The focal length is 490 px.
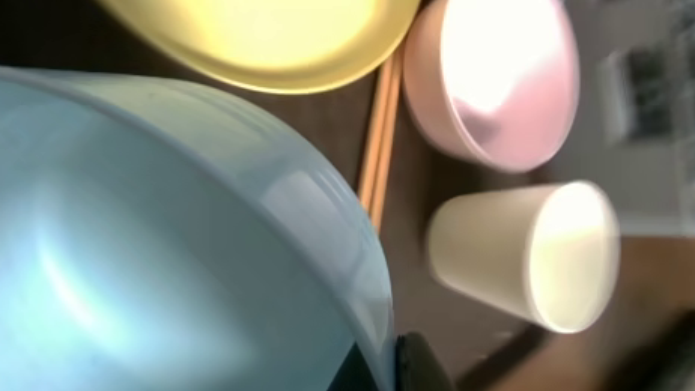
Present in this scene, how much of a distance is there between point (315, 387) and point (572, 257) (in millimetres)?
173

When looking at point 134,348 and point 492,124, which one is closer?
point 134,348

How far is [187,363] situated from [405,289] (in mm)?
166

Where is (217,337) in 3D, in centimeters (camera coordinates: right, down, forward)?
(-3.6, 4.0, 14.2)

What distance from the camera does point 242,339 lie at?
14.0cm

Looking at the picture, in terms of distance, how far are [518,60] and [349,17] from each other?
12.1 cm

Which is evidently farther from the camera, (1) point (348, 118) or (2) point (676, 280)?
(2) point (676, 280)

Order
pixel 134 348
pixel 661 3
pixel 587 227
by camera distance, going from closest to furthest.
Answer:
pixel 134 348 < pixel 587 227 < pixel 661 3

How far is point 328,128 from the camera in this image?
0.26 metres

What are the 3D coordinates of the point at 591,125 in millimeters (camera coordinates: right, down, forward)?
(170, -49, 326)

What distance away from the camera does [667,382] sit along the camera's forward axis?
0.43 meters

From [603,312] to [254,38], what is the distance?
37.0 cm

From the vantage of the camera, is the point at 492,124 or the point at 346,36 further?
the point at 492,124

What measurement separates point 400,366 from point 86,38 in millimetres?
182

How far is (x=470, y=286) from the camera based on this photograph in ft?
0.87

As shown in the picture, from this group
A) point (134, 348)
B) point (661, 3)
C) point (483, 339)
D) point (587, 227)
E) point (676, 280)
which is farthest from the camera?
point (676, 280)

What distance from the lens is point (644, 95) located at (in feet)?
0.96

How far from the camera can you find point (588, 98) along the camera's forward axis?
0.32 meters

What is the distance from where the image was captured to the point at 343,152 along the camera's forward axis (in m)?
0.26

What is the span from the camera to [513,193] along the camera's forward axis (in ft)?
0.82

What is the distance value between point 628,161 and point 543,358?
161mm

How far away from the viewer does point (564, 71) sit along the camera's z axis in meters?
0.30

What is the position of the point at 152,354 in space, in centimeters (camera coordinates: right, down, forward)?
(-5.4, 4.4, 14.1)
